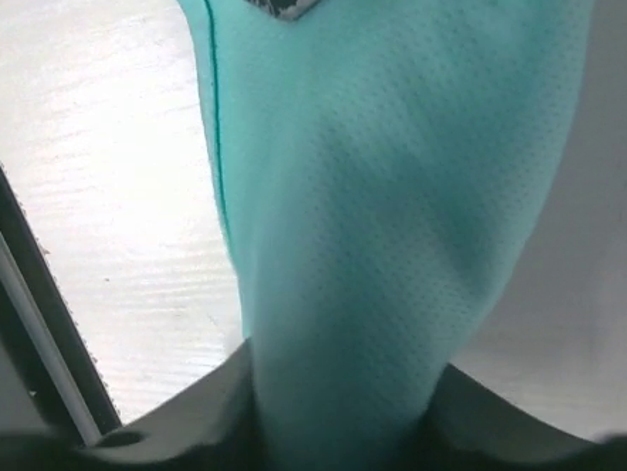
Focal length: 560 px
front-most of the spot at pixel (81, 346), the spot at pixel (85, 204): spot at pixel (85, 204)
measured depth of the spot at pixel (403, 158) (centimeters): 8.0
sensor-to-spot at pixel (158, 16) distance (centimeters): 13.0
